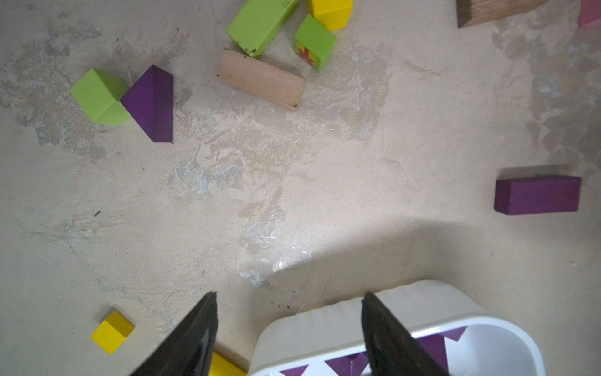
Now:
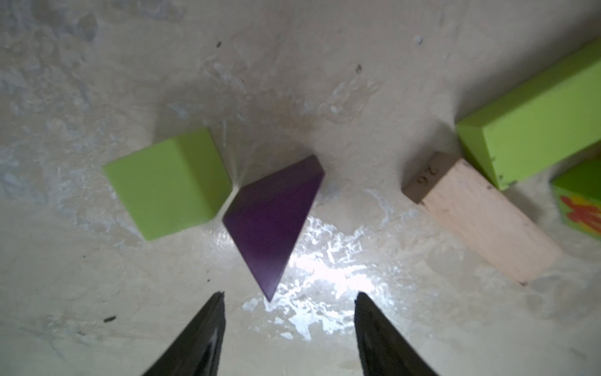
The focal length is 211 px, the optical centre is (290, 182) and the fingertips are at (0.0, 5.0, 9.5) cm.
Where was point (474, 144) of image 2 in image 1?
[234, 40]
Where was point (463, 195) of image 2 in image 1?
[234, 65]
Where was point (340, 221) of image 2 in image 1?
[199, 109]
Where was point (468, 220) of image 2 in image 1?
[245, 77]
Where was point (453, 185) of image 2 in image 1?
[227, 61]
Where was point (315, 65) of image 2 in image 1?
[159, 34]
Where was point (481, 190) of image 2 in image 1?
[242, 59]
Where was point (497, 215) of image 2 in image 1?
[256, 69]
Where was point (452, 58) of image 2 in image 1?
[215, 10]
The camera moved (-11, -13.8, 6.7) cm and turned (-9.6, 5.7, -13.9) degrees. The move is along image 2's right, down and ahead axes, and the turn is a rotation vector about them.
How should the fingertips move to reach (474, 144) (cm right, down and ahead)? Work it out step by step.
In image 1: (234, 40)
Lens distortion: small
Corrected for the turn = (234, 40) rotated by (9.6, -5.7, 13.9) degrees = (248, -38)
Disparity in x = 248 − 474 = -226 px
Pixels from centre = 248 − 290 = -42 px
Depth = (focal length × move right − pixels from centre × move ahead) / disparity = (211 × (-11) − (-42) × 6.7) / (-226) = (-2321 − (-281.4)) / (-226) = -2039.6 / (-226) = 9.0 cm
Right of the camera = (x − centre x) × depth / focal length = (474 − 290) × 9.0 / 211 = 7.8 cm
Down from the camera = (y − centre y) × depth / focal length = (144 − 182) × 9.0 / 211 = -1.6 cm
From the fingertips = (right, down, depth) − fingertips = (7.8, -1.6, 9.0) − (0.0, 5.0, 9.5) = (7.8, -6.6, -0.5) cm
Between the fingers? no
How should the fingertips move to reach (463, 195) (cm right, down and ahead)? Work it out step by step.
In image 1: (234, 65)
Lens distortion: small
Corrected for the turn = (234, 65) rotated by (9.6, -5.7, 13.9) degrees = (242, -5)
Disparity in x = 242 − 463 = -221 px
Pixels from centre = 242 − 290 = -48 px
Depth = (focal length × move right − pixels from centre × move ahead) / disparity = (211 × (-11) − (-48) × 6.7) / (-221) = (-2321 − (-321.6)) / (-221) = -1999.4 / (-221) = 9.0 cm
Right of the camera = (x − centre x) × depth / focal length = (463 − 290) × 9.0 / 211 = 7.4 cm
Down from the camera = (y − centre y) × depth / focal length = (195 − 182) × 9.0 / 211 = 0.6 cm
From the fingertips = (right, down, depth) − fingertips = (7.4, 0.6, 9.0) − (0.0, 5.0, 9.5) = (7.4, -4.4, -0.5) cm
Between the fingers? no
